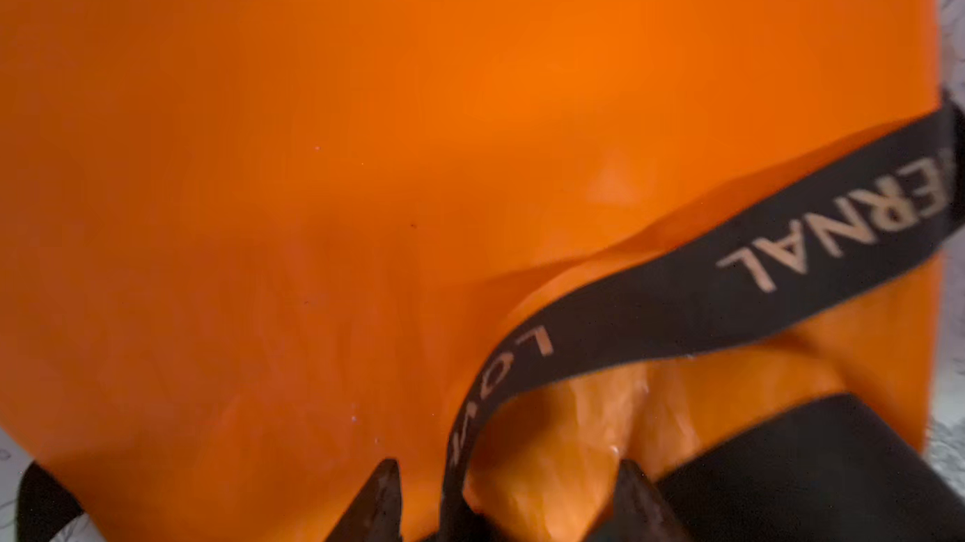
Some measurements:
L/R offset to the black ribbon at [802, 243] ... 61 millimetres right
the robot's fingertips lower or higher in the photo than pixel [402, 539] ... higher
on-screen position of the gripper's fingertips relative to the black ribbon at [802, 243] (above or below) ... below
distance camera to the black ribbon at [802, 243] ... 96 millimetres
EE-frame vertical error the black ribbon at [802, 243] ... 40 millimetres up
